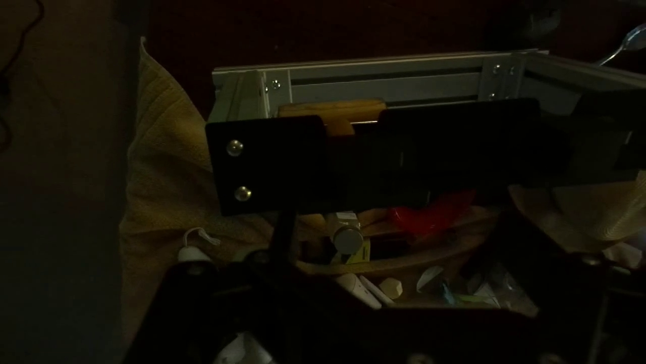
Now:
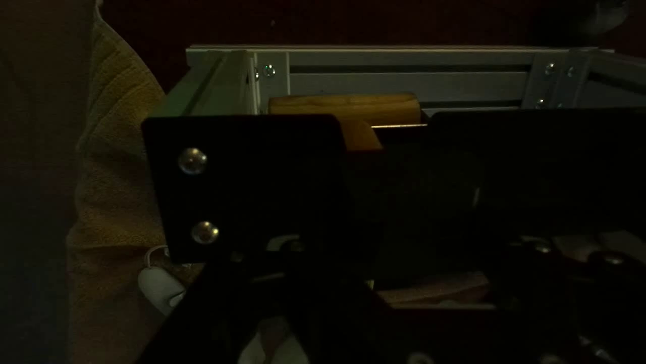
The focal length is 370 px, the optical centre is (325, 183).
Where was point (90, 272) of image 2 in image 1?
[140, 253]
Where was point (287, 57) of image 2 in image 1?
[289, 74]
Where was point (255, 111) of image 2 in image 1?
[266, 115]
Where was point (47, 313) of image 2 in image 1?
[82, 311]
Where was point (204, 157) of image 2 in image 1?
[241, 145]
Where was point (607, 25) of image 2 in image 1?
[542, 31]
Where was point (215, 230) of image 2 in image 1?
[249, 192]
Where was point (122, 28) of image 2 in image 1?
[162, 58]
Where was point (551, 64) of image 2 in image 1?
[497, 66]
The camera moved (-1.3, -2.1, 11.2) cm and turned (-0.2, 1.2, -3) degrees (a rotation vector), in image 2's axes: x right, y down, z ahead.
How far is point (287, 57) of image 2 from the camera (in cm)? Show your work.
In image 1: (289, 74)
Lens distortion: small
Without the rotation = (289, 74) rotated by (0.2, -1.2, 3) degrees = (287, 70)
Parallax in y = 70 − 57 = 13 px
Pixels from centre = 70 − 183 = -113 px
Depth = (focal length × move down − pixels from centre × move ahead) ÷ parallax = (370 × (-2.1) − (-113) × 11.2) ÷ 13 = (-777 − (-1265.6)) ÷ 13 = 488.6 ÷ 13 = 37.6 cm
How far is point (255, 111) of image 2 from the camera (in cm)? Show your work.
In image 1: (266, 115)
Lens distortion: small
Without the rotation = (266, 115) rotated by (0.2, -1.2, 3) degrees = (262, 110)
Parallax in x = 262 − 255 = 7 px, too small to triangulate
Depth by eye ≈ 36.2 cm
